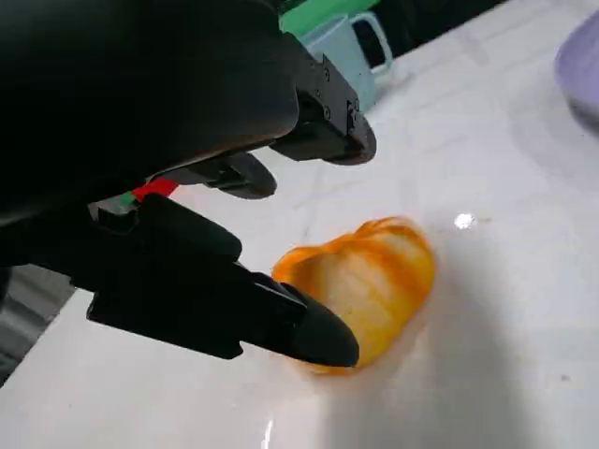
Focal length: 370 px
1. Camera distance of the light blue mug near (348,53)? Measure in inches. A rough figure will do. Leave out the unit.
16
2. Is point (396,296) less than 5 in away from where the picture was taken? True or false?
False.
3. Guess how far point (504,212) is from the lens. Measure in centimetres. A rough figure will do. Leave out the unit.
22
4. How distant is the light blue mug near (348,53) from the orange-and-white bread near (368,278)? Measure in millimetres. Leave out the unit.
308
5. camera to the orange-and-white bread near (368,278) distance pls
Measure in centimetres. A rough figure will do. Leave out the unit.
18
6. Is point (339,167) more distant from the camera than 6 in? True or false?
True.
